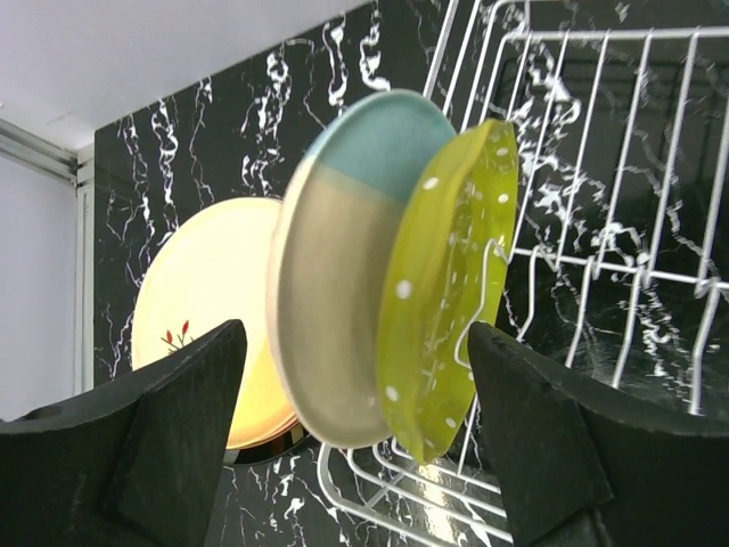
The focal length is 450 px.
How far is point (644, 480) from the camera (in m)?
0.06
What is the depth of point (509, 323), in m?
0.35
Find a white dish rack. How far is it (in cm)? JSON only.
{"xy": [459, 495], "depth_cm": 33.0}
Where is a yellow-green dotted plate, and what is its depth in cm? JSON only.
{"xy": [461, 205], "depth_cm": 19.0}
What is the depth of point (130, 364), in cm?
46.7
